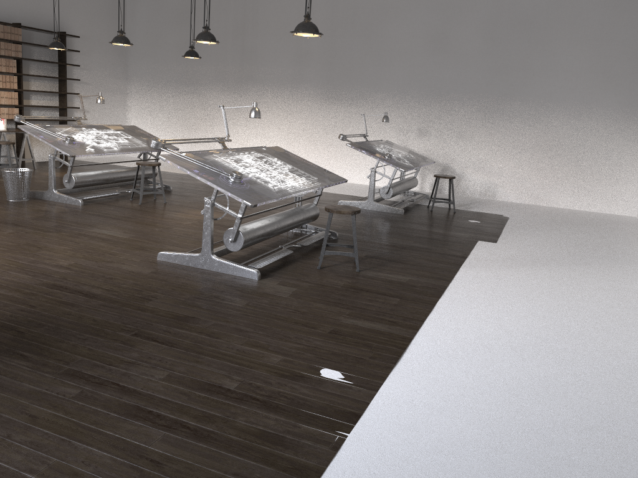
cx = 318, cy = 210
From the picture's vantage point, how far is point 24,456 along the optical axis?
81.2 inches

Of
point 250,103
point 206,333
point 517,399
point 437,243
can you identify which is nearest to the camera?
point 517,399

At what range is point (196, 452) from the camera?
7.06ft

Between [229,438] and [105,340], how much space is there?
1.18m

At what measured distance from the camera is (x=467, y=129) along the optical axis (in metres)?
9.69

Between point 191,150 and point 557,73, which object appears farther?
point 191,150

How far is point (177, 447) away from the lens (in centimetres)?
218

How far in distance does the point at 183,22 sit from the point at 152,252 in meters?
8.13

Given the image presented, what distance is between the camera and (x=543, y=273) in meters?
5.10

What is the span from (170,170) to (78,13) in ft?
12.2

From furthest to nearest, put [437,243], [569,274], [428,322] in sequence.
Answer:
1. [437,243]
2. [569,274]
3. [428,322]

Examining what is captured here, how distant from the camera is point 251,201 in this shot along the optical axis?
4137mm

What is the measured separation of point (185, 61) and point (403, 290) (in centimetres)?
905

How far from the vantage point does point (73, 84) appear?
36.5 ft

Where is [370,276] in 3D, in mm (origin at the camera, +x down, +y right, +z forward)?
(557, 431, 4623)

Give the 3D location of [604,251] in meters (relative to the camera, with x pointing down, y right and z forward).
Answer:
(0.47, 3.20, 6.18)

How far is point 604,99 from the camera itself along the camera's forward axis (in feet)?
28.9

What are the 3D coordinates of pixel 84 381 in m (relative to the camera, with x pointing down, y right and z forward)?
(0.82, -1.12, 2.62)

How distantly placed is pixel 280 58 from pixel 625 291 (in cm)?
796

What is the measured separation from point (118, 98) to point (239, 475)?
11.6 m

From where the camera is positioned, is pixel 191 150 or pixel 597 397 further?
pixel 191 150

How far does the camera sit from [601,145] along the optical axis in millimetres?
8907

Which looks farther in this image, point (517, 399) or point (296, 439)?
point (517, 399)
